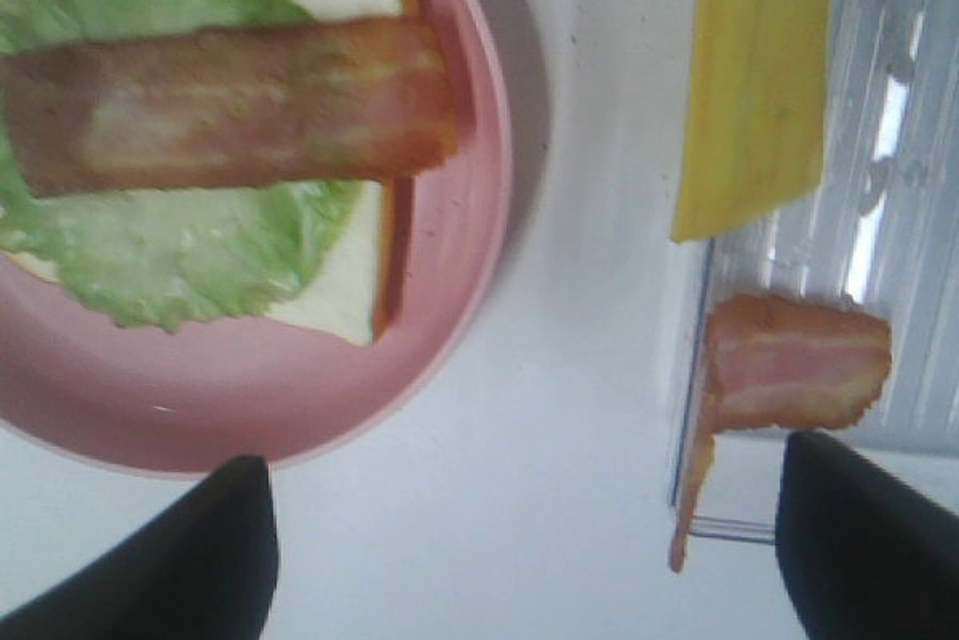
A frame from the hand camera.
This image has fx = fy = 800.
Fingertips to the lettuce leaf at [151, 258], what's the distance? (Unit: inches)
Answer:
6.4 in.
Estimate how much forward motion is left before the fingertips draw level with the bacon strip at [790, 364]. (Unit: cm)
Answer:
11.9 cm.
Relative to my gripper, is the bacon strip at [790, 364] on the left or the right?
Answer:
Right.
